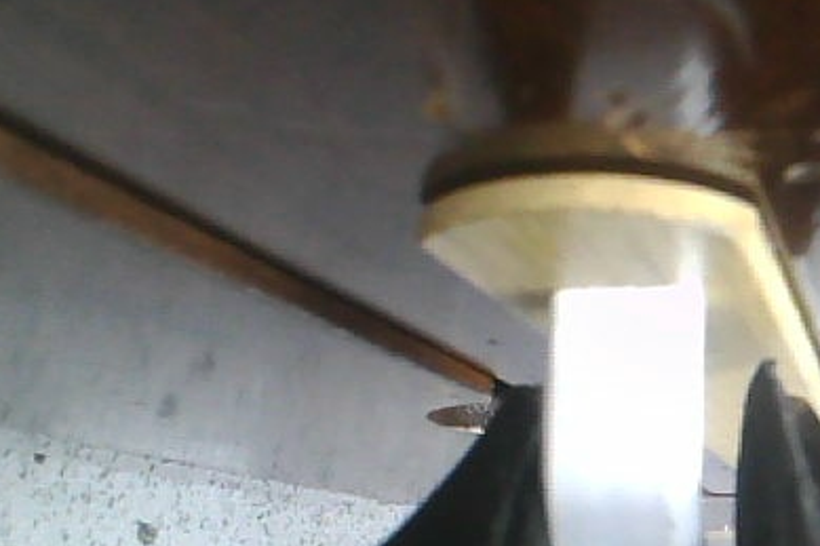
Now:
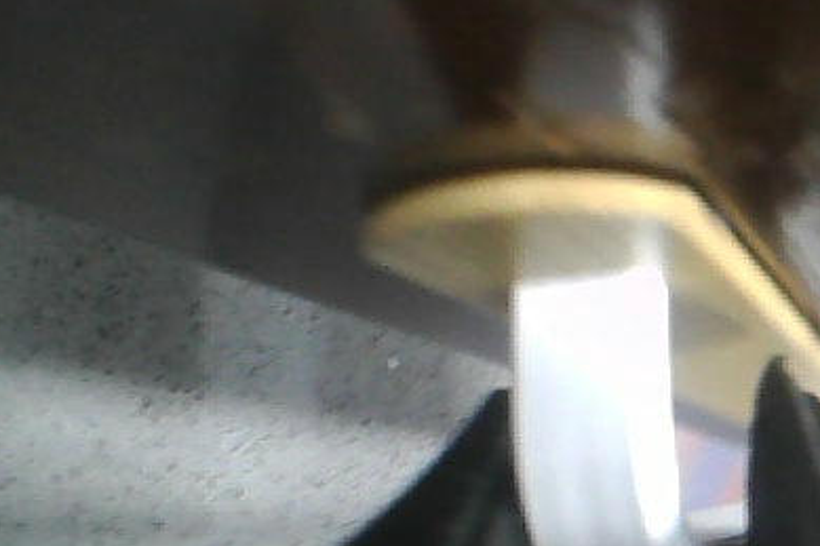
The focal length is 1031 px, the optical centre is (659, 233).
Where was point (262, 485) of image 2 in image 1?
out of view
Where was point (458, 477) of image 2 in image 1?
on the gripper
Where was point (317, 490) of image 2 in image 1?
out of view
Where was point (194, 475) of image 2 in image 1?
out of view
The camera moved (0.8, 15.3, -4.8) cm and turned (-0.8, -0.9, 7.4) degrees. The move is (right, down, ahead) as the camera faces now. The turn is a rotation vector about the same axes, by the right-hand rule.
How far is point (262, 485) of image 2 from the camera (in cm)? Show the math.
Same point in image 1: out of view, so can't triangulate
Estimated depth ≈ 26.8 cm
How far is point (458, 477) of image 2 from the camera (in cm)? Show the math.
Same point in image 1: it moves with the camera, so can't triangulate
Estimated depth ≈ 9.7 cm
